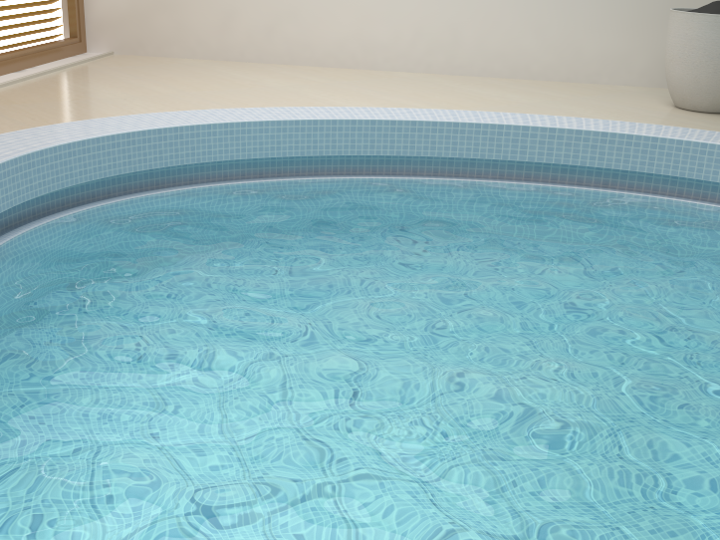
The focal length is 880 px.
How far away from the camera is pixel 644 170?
4794 millimetres

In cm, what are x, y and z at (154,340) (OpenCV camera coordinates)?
(-67, 23, 286)

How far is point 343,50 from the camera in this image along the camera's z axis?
7.19m

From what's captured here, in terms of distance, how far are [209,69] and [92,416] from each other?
4.89 m

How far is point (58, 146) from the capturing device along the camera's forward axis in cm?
393

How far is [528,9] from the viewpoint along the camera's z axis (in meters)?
6.91

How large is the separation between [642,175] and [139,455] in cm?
356

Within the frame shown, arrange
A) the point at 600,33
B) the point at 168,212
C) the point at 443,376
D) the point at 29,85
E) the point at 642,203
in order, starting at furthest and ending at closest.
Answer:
the point at 600,33 → the point at 29,85 → the point at 642,203 → the point at 168,212 → the point at 443,376

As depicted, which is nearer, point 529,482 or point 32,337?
point 529,482

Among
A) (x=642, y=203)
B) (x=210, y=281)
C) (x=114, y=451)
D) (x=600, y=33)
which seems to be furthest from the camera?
(x=600, y=33)

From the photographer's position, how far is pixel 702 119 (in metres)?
5.74

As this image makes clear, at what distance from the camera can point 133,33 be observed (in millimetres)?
7354

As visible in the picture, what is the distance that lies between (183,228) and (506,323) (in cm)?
160

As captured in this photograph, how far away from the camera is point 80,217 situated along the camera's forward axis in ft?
13.3

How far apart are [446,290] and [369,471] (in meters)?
1.30

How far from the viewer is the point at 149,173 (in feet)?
14.8

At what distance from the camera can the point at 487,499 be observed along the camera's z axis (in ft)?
6.95

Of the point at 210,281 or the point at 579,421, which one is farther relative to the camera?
the point at 210,281

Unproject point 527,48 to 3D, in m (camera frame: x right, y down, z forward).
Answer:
(1.33, -1.76, 7.01)

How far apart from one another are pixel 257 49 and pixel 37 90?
2138 mm

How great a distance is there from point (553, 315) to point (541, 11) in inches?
171

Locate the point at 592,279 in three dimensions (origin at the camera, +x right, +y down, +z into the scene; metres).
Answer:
(0.94, 0.04, 3.58)

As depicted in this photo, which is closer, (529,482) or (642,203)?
(529,482)
